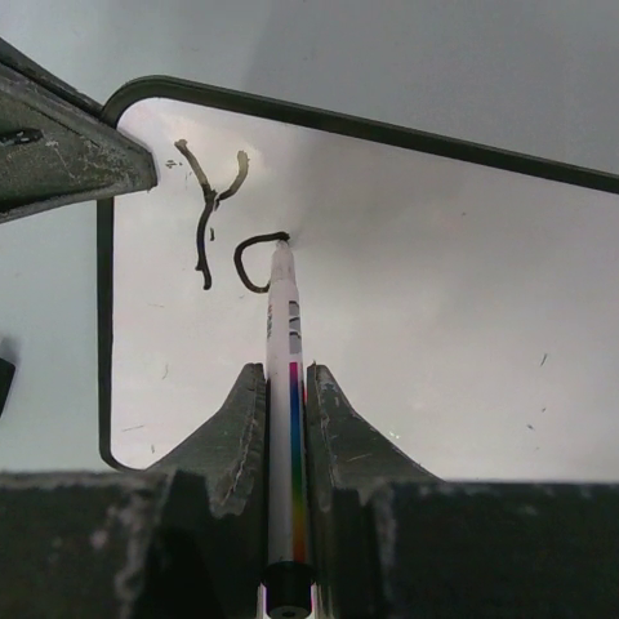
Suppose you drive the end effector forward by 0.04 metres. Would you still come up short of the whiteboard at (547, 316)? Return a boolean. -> true
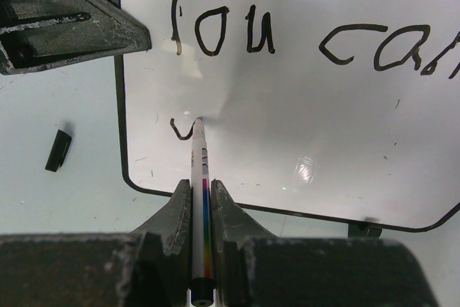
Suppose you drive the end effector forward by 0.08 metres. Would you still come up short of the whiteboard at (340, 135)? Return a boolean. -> false
